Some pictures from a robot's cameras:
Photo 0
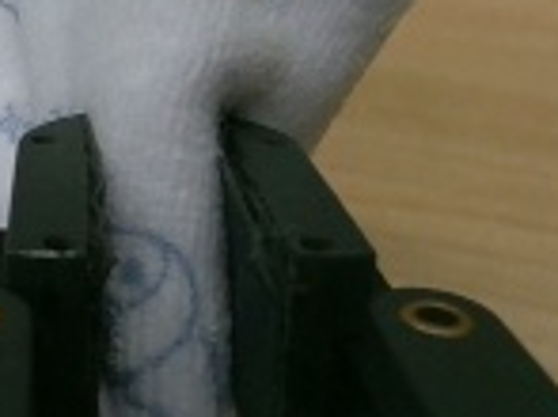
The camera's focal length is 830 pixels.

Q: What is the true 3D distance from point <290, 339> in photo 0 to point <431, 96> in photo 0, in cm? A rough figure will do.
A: ~15 cm
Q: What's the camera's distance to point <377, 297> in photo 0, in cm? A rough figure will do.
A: ~8 cm
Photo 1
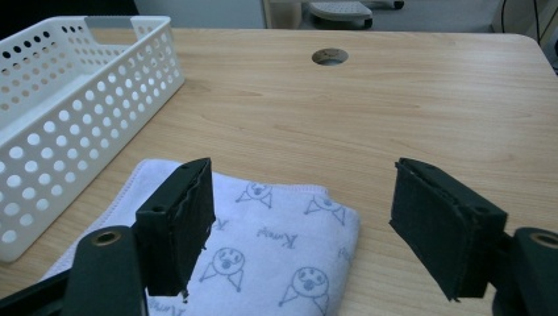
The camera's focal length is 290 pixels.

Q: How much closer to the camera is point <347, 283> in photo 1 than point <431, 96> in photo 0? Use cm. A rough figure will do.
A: 3 cm
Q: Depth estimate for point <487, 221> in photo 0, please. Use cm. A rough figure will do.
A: ~19 cm
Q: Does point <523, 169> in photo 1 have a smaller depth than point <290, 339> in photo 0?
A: No
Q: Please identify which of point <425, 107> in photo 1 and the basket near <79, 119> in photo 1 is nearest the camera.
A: The basket near <79, 119> in photo 1
